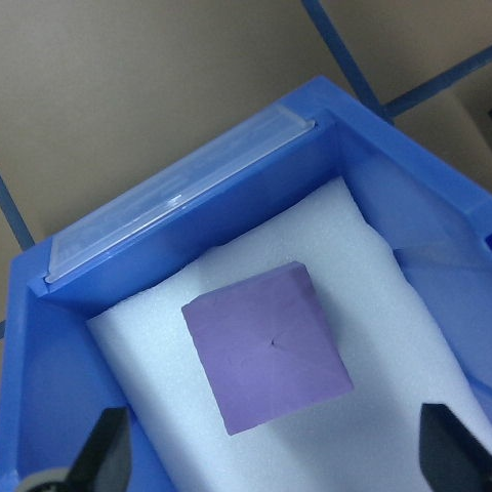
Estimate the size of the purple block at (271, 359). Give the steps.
True size ~ 6.0 cm
Edge pixels: (241, 281), (291, 411)
Size in pixels = sqrt((291 - 241)**2 + (411 - 281)**2) = 139 px
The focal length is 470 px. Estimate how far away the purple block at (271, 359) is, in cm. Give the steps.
Distance from the camera = focal length * true size / size in pixels = 470 * 6.0 / 139 = 20.3 cm
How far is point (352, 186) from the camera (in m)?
0.26
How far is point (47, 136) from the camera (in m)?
0.32
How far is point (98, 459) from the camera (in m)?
0.11
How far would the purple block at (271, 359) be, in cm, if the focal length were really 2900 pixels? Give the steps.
Distance from the camera = focal length * true size / size in pixels = 2900 * 6.0 / 139 = 125.2 cm
